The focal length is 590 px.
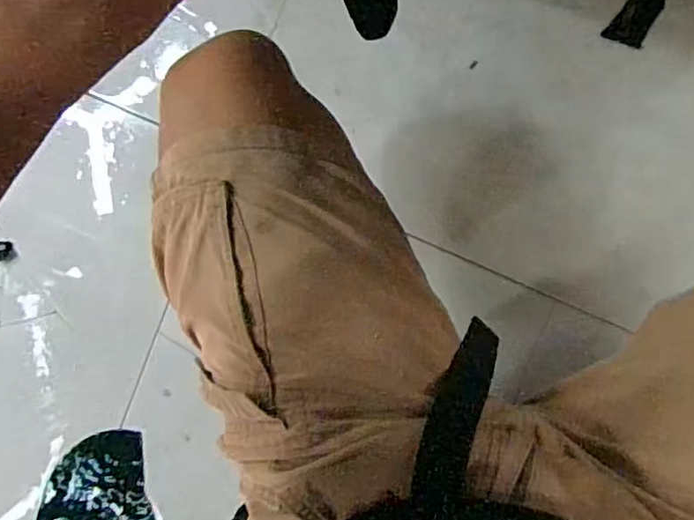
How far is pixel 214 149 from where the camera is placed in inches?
16.10

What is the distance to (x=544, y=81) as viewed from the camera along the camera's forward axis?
644mm

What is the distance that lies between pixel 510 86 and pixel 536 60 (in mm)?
42

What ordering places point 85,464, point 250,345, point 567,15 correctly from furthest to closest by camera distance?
point 85,464, point 567,15, point 250,345

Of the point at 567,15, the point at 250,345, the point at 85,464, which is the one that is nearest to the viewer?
the point at 250,345

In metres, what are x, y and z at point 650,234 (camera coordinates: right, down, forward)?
(0.342, -0.030, 0.642)

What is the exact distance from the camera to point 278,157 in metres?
0.41

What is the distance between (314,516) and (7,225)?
583mm

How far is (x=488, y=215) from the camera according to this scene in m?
0.68

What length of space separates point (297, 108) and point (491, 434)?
0.852 ft

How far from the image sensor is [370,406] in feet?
1.33

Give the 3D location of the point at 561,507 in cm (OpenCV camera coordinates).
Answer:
(12.7, 14.5, 34.8)

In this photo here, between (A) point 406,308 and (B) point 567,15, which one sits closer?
(A) point 406,308

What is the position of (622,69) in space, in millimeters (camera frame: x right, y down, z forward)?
(305, -212, 625)

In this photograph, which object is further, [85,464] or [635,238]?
[85,464]

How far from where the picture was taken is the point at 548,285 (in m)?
0.68

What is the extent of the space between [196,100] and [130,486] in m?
0.57

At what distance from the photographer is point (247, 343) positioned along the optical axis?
391 millimetres

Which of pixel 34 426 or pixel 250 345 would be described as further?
pixel 34 426

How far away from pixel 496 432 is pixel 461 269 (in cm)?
32.8

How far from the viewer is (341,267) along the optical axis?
40.8 cm

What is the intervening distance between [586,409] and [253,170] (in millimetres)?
301

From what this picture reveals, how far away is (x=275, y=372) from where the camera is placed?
1.288ft
